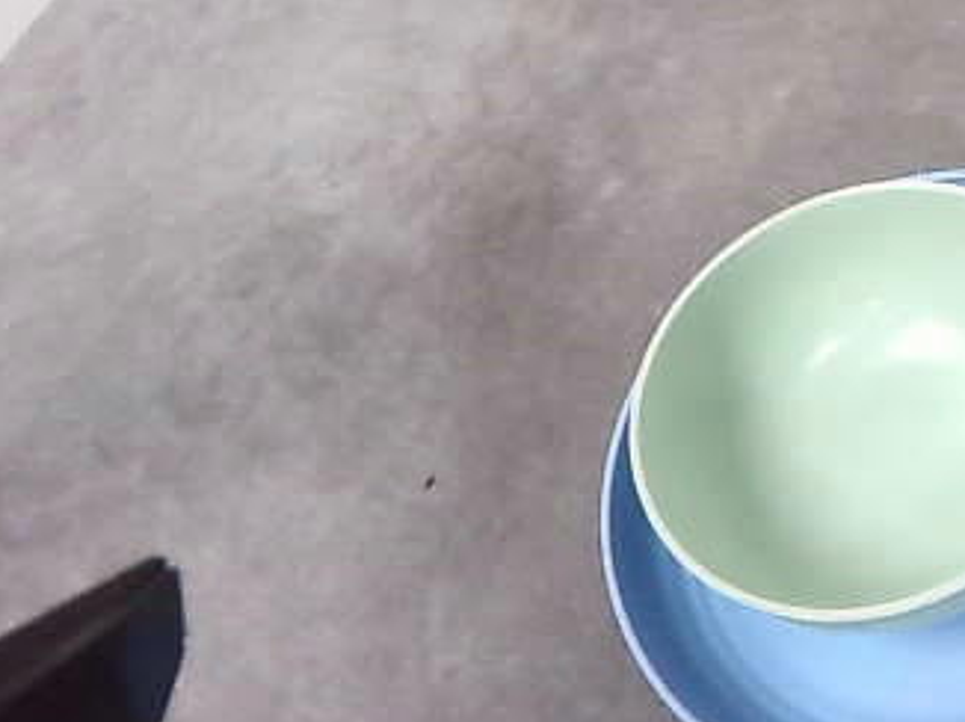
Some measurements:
lateral move to align with the bowl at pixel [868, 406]	right 6.2 cm
